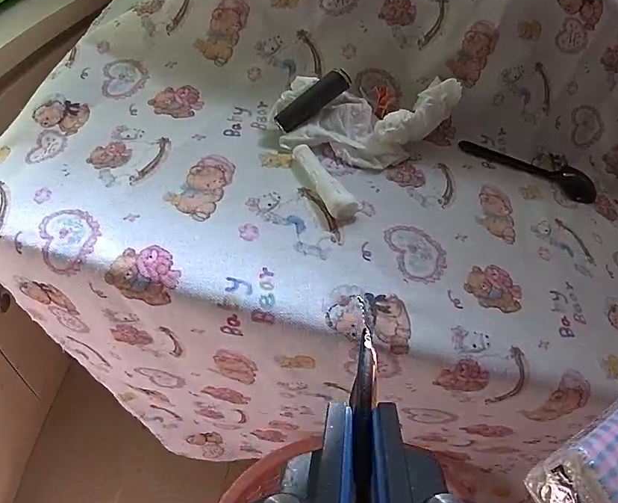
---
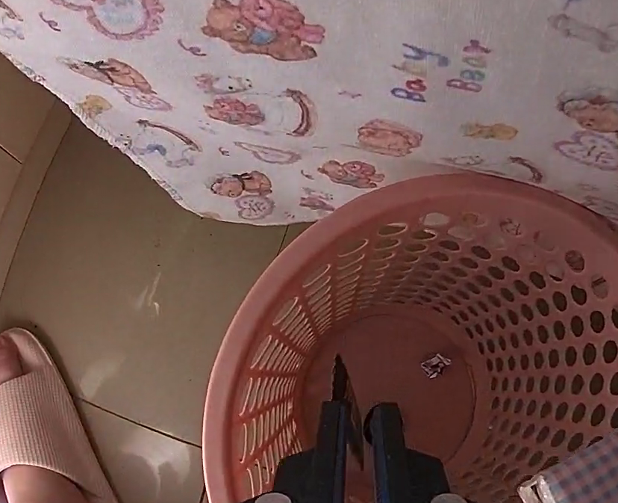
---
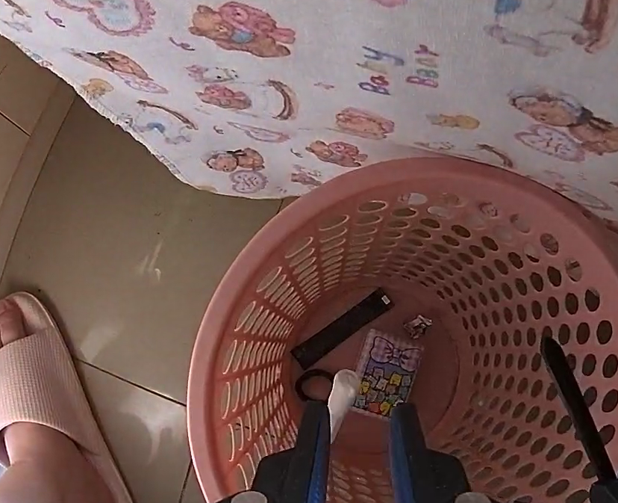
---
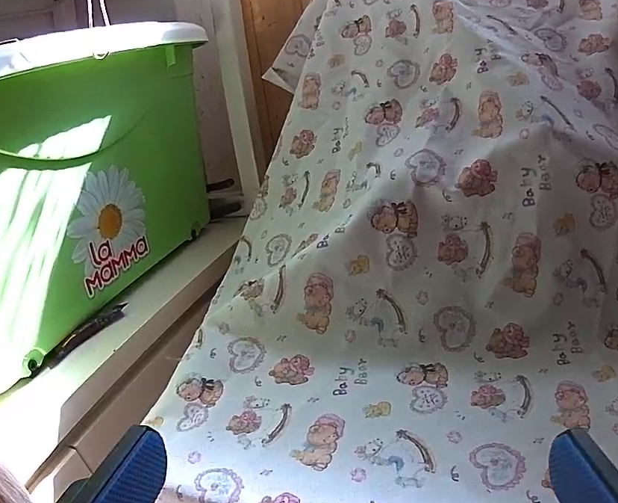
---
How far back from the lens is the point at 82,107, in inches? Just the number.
14.9
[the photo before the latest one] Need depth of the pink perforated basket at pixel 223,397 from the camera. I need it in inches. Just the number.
8.4
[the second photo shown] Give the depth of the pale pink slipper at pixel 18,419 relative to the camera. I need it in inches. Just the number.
11.8
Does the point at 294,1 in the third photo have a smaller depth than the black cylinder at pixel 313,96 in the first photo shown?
Yes
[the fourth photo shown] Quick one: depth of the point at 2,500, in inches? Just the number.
9.3
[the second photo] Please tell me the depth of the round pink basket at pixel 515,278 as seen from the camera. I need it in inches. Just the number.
10.6
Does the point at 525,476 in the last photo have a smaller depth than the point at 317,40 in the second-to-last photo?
No
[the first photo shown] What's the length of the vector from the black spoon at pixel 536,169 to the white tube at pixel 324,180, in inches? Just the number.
6.6
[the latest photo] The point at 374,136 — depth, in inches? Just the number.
16.4
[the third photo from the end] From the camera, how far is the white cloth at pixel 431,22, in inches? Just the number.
3.5
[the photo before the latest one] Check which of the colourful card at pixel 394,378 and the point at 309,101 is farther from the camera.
colourful card at pixel 394,378
